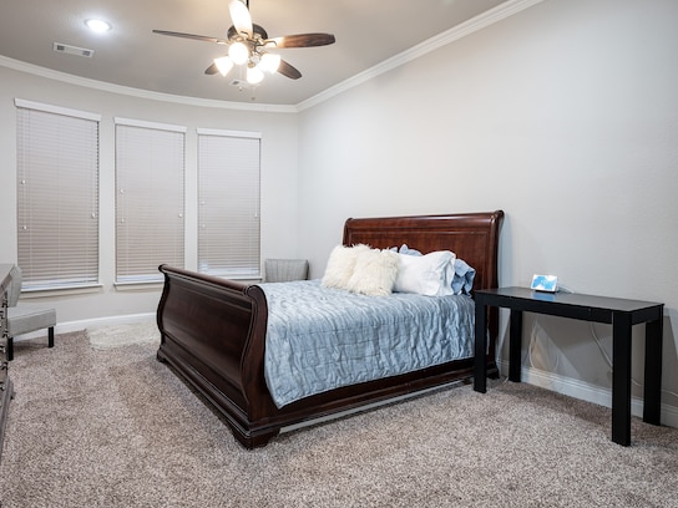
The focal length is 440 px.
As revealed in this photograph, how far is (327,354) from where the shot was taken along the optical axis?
253 centimetres

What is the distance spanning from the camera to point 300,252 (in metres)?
5.96

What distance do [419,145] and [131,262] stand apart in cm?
358

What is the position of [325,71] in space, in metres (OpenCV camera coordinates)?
(-0.14, -1.94, 4.62)

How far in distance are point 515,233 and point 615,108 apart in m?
1.02

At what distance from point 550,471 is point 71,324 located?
15.6 ft

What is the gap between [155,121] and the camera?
206 inches

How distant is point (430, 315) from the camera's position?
3.07 meters

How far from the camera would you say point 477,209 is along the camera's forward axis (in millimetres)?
3636

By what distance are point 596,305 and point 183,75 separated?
437 cm

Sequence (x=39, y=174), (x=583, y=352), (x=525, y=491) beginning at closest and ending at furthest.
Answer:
(x=525, y=491), (x=583, y=352), (x=39, y=174)

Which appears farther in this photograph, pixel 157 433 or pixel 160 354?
pixel 160 354

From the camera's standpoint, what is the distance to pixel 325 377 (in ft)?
8.20

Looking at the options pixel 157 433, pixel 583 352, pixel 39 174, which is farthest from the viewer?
pixel 39 174

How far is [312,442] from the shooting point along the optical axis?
91.8 inches

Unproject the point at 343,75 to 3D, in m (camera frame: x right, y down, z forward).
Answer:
(0.04, -1.95, 4.75)

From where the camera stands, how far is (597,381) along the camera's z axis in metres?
2.97

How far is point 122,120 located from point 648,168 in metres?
5.06

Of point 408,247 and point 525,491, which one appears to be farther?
point 408,247

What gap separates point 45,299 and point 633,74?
18.2 ft

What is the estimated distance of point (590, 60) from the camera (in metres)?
2.95

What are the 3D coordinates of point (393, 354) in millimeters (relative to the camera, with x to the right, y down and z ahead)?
(347, 648, 2842)

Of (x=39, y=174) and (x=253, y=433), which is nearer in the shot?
(x=253, y=433)
